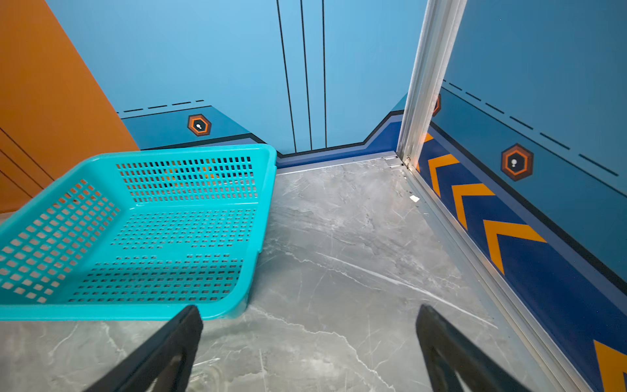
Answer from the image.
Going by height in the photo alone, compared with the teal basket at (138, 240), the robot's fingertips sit lower.
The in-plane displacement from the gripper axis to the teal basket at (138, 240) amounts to 11.9 in left and 6.2 in down.
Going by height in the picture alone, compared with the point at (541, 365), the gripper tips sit higher.
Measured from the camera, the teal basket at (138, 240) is 15.3 in away.
